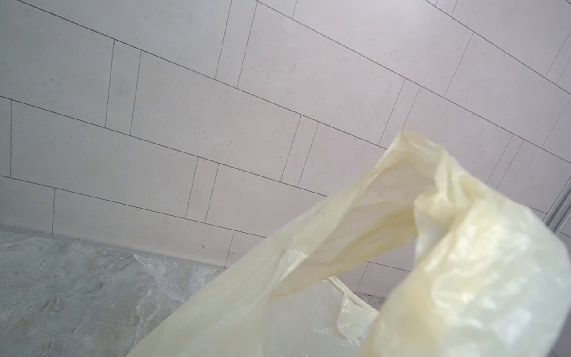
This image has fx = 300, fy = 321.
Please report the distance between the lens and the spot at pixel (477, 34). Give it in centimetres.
The camera sees the spot at pixel (477, 34) at a depth of 57.6 centimetres.
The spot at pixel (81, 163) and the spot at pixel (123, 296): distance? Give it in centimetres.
The distance from the spot at pixel (81, 163) to the spot at pixel (123, 296) is 23.2 centimetres.
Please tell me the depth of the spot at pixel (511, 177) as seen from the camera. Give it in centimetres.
Along the camera's viewing axis, the spot at pixel (511, 177) is 67.1 centimetres out.
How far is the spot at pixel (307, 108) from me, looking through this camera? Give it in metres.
From where the picture was taken, the spot at pixel (307, 108) is about 0.586 metres away.
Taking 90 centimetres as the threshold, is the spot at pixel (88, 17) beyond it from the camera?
no
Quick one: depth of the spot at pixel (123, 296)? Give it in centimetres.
Looking through the camera, the spot at pixel (123, 296) is about 48.1 centimetres away.
